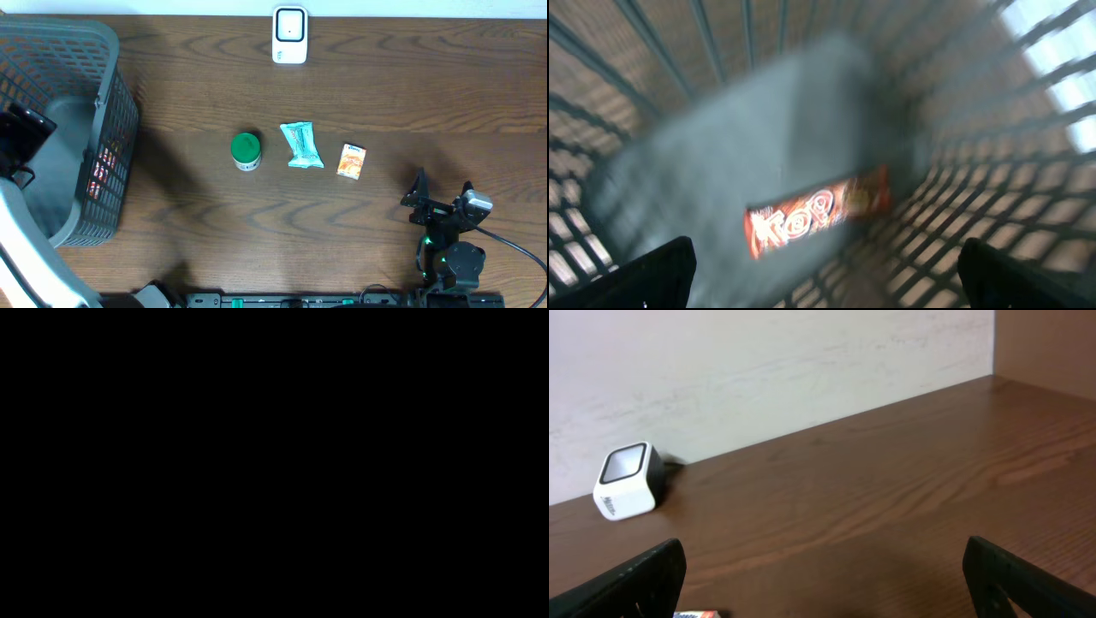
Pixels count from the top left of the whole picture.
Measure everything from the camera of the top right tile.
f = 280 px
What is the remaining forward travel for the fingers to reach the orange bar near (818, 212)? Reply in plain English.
Ignoring sideways offset, the orange bar near (818, 212) is ahead of the fingertips along the tool axis by 18.4 cm.
